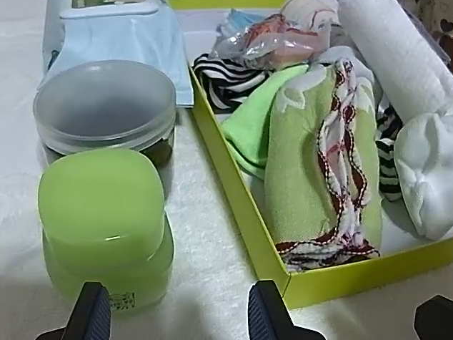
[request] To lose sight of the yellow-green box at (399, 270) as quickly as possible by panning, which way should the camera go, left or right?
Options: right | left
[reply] left
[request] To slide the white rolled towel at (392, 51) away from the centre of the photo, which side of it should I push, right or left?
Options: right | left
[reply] left
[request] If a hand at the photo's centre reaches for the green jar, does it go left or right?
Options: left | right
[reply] left
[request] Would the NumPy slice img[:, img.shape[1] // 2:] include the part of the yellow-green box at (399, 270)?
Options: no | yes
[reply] yes
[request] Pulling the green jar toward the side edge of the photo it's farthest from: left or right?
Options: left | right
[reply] right
